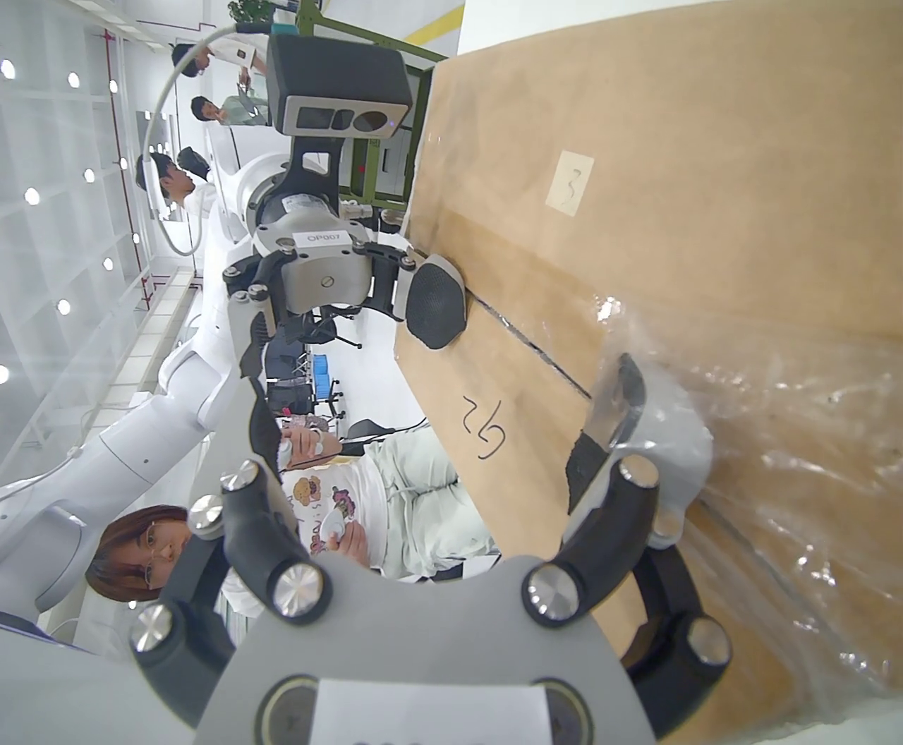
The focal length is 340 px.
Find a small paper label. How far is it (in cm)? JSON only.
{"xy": [571, 183], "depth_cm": 12.4}
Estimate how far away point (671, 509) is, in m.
0.073
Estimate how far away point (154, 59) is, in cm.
466.9
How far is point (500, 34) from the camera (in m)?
0.377
